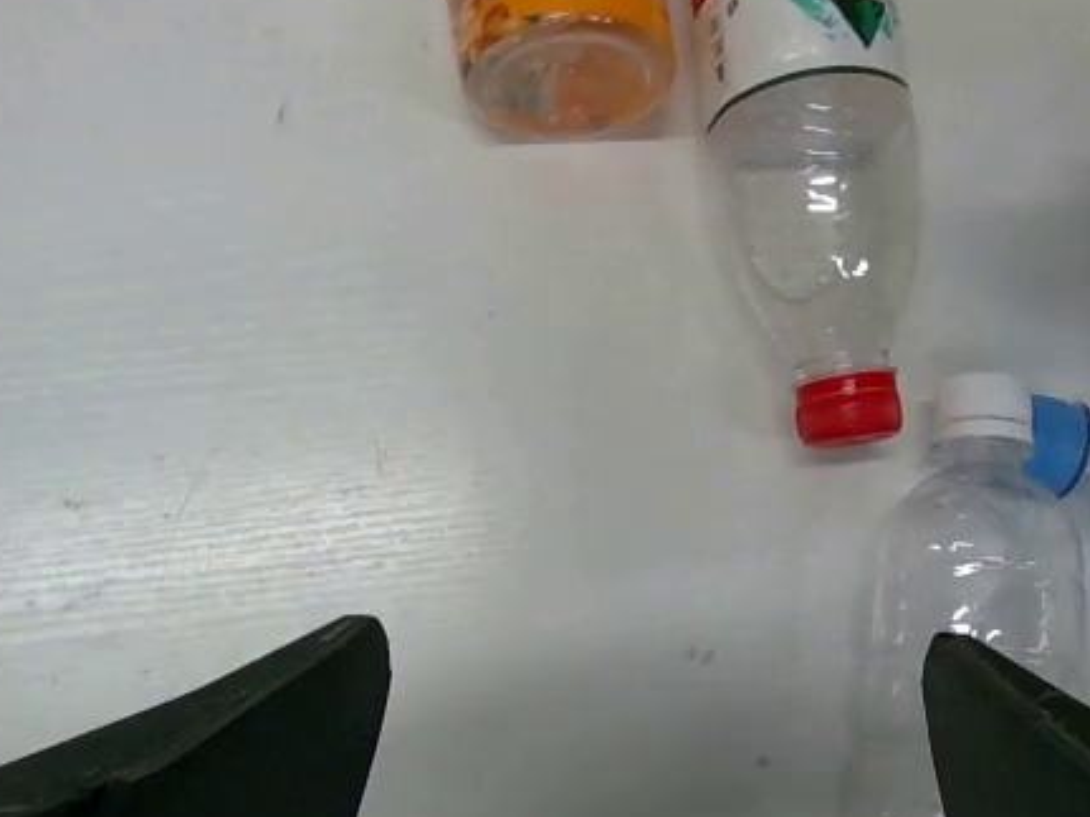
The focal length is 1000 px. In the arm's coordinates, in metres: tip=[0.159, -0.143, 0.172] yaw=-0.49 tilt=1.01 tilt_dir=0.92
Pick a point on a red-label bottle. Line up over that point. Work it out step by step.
Red-label bottle: at (802, 150)
Spot straight below the gripper: (540, 645)
Error right in the picture ≈ 0.065 m
Error up in the picture ≈ 0.140 m
Picture right, in the arm's axes = (cos(yaw), sin(yaw)) = (cos(-0.49), sin(-0.49)) = (0.882, -0.471)
Picture up, in the arm's axes = (-sin(yaw), cos(yaw)) = (0.471, 0.882)
Move = error right × picture right + error up × picture up = 0.065 × (0.882, -0.471) + 0.140 × (0.471, 0.882) = (0.123, 0.093) m
Target = tip + move = (0.159, -0.143) + (0.123, 0.093) = (0.282, -0.050) m
Length of the move = √(0.123² + 0.093²) = 0.154 m
Lined up before moving (within 0.02 m)? 0.154 ≥ 0.02, so no
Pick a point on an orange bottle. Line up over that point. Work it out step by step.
Orange bottle: at (560, 18)
Spot straight below the gripper: (540, 645)
Error right in the picture ≈ -0.006 m (measured in the arm's xy plane; from this camera angle, the point appears right of the landing spot)
Error up in the picture ≈ 0.166 m
Picture right, in the arm's axes = (cos(yaw), sin(yaw)) = (cos(-0.49), sin(-0.49)) = (0.882, -0.471)
Picture up, in the arm's axes = (-sin(yaw), cos(yaw)) = (0.471, 0.882)
Move = error right × picture right + error up × picture up = -0.006 × (0.882, -0.471) + 0.166 × (0.471, 0.882) = (0.073, 0.149) m
Target = tip + move = (0.159, -0.143) + (0.073, 0.149) = (0.232, 0.006) m
Length of the move = √(0.073² + 0.149²) = 0.166 m
Lined up before moving (within 0.02 m)? 0.166 ≥ 0.02, so no
